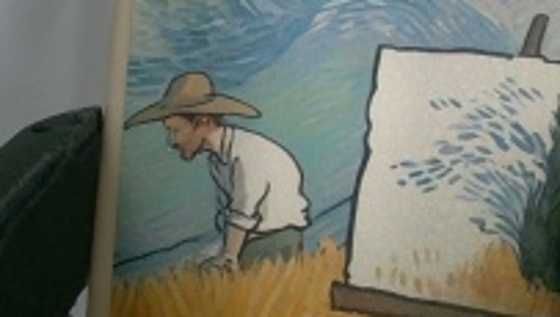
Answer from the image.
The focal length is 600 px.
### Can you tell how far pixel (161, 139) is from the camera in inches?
3.4 inches

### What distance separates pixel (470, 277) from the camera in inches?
3.2 inches

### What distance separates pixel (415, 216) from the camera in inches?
3.3 inches

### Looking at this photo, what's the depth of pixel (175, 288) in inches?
3.3 inches

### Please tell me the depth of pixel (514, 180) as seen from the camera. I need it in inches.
3.3 inches

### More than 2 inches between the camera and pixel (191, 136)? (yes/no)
yes

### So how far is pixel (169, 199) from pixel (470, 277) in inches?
1.7 inches

